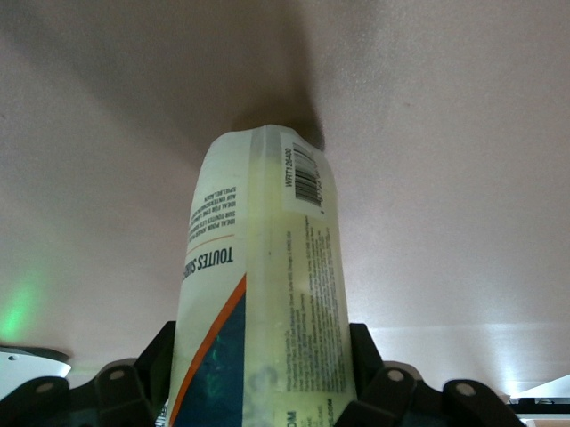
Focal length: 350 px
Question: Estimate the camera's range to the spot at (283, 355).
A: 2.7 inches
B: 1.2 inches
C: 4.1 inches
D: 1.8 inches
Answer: C

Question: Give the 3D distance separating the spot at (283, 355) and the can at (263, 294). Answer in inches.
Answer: 0.8 inches

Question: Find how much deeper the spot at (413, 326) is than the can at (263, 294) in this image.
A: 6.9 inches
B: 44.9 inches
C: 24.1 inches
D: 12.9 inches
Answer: D

